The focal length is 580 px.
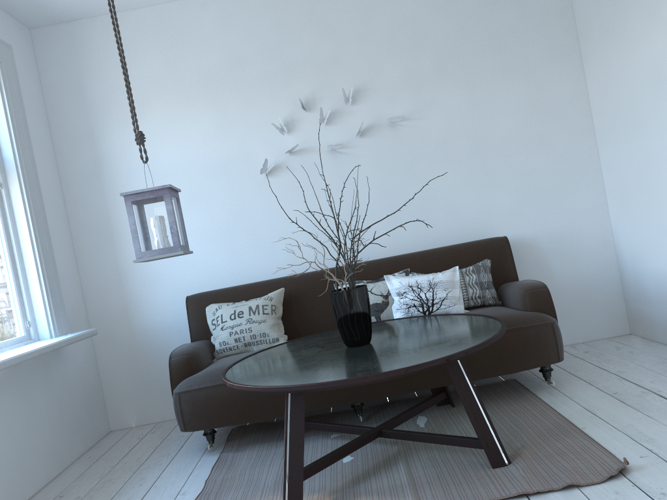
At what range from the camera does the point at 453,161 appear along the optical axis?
3.95 meters

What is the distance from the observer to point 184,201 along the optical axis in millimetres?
3962

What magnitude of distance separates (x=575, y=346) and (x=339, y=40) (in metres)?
2.62

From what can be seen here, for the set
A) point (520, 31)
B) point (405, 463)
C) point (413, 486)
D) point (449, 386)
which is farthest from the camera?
point (520, 31)

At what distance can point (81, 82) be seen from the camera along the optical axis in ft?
12.9

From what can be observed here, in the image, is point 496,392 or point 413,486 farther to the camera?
point 496,392

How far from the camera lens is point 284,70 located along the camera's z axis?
3.94m

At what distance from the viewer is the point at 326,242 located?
3.96 meters

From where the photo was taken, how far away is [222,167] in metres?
3.96

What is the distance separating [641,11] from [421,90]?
135cm

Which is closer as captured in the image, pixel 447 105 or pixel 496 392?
pixel 496 392

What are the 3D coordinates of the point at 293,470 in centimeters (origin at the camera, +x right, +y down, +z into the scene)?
(-16, 82, 224)

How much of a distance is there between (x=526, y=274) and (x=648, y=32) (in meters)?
1.62

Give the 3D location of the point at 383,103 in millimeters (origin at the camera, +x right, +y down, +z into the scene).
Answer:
(340, -1074, 3940)

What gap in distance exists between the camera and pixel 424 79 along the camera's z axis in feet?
12.9

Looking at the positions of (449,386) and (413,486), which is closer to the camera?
(413,486)

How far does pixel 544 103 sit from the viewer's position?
12.9 feet

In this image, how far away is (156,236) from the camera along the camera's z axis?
8.55ft

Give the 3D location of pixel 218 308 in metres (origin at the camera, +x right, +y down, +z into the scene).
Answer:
(-0.72, 0.30, 3.61)

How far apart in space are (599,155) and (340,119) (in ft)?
5.84

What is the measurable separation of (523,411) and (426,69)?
2.34 m

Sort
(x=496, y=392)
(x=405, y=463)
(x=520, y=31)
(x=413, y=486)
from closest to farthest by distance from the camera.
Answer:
1. (x=413, y=486)
2. (x=405, y=463)
3. (x=496, y=392)
4. (x=520, y=31)

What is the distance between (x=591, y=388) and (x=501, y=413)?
529 mm
